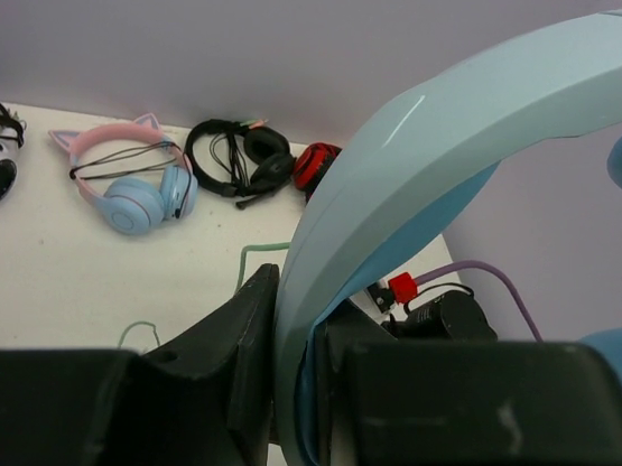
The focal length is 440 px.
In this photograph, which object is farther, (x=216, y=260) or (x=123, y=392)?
(x=216, y=260)

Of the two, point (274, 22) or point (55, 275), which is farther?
point (274, 22)

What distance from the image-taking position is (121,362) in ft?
0.120

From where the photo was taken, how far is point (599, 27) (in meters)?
0.070

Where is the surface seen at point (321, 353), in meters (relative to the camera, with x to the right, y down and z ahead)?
(0.002, 0.022, 0.079)

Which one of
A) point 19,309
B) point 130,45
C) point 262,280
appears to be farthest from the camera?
point 130,45

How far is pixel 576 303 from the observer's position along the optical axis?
0.793 metres

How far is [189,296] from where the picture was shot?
65.8cm

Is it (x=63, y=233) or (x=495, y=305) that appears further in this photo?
(x=495, y=305)

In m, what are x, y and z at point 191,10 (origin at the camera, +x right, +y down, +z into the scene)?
(-0.169, -0.313, 0.607)

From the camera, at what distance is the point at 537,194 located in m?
0.860

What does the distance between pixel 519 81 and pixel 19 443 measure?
3.06 inches

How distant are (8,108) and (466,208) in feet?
2.944

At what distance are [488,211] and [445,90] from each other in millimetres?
949

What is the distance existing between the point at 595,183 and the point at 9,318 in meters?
0.929

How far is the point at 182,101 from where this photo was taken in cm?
74.9

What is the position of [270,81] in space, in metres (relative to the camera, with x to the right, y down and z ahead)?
(-0.070, -0.264, 0.755)

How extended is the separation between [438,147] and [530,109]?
15 mm

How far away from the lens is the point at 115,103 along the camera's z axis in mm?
721

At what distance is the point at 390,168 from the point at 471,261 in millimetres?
940

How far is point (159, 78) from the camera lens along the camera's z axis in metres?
0.698

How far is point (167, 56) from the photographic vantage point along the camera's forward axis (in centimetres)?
66.3

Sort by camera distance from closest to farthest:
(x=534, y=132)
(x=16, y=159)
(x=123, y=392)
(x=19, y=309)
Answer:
(x=123, y=392) → (x=534, y=132) → (x=19, y=309) → (x=16, y=159)
